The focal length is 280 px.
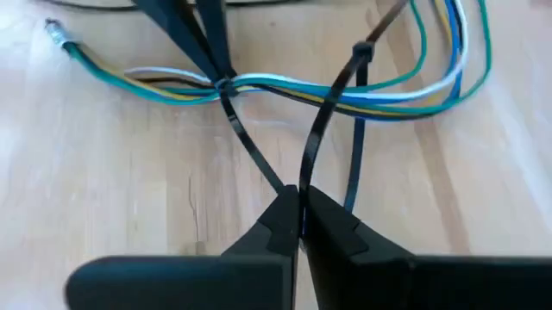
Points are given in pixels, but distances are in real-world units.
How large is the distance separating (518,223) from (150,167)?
182 millimetres

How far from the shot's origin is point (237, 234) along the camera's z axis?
13.5 cm

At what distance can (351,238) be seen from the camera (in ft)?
0.22

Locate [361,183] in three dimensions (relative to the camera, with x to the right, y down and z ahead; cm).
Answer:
(4.4, 1.5, 13.9)

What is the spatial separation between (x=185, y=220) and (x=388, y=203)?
0.10 metres

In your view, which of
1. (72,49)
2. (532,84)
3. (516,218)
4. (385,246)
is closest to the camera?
(385,246)

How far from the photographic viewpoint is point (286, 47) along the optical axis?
167 mm

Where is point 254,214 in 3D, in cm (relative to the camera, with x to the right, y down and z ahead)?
(-1.0, 3.0, 13.7)

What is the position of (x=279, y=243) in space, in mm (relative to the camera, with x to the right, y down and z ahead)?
(1, 20, 63)

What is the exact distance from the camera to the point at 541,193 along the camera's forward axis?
131mm

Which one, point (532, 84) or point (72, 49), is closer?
point (532, 84)

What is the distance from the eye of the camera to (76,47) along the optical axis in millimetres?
173

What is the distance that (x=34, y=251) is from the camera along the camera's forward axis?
0.14m

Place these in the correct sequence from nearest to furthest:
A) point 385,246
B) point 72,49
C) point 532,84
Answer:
point 385,246, point 532,84, point 72,49

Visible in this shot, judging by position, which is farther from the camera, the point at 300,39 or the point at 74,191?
the point at 300,39

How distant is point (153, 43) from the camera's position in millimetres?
173

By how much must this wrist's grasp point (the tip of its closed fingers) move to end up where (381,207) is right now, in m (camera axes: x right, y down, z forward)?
(0.041, 0.007, 0.025)

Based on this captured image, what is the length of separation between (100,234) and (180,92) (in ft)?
0.28

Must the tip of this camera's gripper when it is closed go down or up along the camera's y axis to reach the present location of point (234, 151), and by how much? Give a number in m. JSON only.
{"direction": "up", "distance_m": 0.020}

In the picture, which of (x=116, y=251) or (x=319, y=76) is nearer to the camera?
(x=116, y=251)

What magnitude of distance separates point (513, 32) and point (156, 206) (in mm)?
222

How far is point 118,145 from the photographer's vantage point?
0.503ft

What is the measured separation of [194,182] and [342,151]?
0.258 feet

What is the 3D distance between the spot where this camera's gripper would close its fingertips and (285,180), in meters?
0.03

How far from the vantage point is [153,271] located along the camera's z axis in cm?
3.4

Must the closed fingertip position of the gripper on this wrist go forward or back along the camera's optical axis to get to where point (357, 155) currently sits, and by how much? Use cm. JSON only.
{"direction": "forward", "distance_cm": 3.4}

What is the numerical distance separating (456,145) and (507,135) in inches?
1.05
